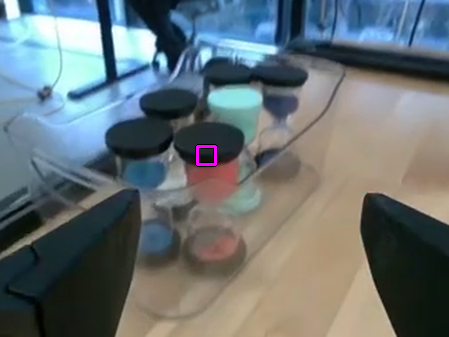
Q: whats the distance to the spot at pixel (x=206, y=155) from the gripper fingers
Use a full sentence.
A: The spot at pixel (x=206, y=155) sits 170 mm from the gripper's fingertips.
